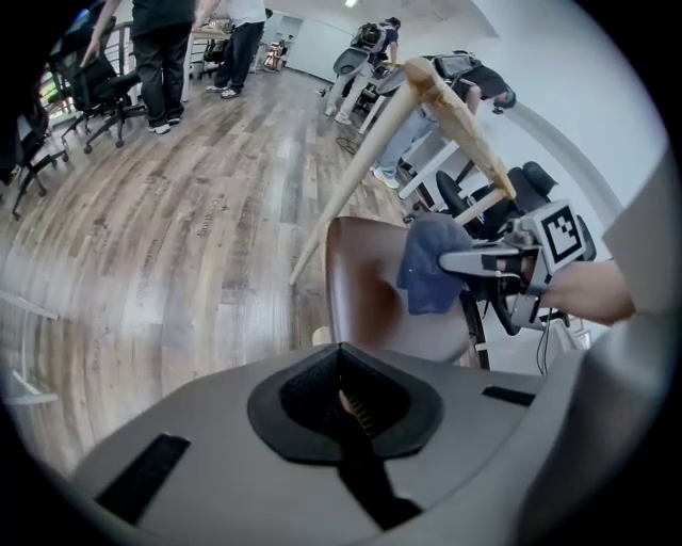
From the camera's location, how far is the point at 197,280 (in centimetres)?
47.0

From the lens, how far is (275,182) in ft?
2.634

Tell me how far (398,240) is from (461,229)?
15.5 centimetres

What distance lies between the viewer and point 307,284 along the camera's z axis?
661 millimetres

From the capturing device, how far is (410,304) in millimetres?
246

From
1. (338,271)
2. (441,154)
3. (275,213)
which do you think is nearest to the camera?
(338,271)

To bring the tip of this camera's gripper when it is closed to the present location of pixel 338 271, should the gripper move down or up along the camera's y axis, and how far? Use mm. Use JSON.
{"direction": "up", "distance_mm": 50}

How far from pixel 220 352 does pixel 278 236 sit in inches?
20.23

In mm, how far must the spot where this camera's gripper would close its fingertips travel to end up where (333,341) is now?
108

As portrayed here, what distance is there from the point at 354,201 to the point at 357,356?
1098 millimetres

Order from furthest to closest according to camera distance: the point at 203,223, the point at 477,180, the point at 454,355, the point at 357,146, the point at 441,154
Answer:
the point at 357,146, the point at 477,180, the point at 441,154, the point at 203,223, the point at 454,355

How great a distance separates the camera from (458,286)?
19.9cm

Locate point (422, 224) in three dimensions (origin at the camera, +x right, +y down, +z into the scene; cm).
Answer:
(12.0, -6.5, 21.0)

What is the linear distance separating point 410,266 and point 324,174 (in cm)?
106.0

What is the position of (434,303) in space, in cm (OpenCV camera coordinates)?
(14.7, 5.2, 22.4)

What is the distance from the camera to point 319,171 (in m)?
1.018

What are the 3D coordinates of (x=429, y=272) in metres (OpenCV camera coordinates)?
(0.132, 0.004, 0.213)

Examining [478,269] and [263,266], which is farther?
[263,266]

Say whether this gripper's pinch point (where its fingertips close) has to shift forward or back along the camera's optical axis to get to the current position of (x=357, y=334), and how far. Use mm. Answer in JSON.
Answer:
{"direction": "forward", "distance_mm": 103}

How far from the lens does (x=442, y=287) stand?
0.210 metres

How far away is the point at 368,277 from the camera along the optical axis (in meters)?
0.262

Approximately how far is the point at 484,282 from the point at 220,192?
3.228 feet

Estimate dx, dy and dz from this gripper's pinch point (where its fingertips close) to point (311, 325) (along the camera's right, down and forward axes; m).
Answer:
(-0.112, 0.166, 0.490)

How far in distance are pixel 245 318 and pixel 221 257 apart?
25.5 centimetres

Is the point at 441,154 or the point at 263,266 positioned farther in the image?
the point at 441,154

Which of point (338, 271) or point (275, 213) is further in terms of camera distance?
point (275, 213)

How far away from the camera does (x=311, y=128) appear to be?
50.78 inches
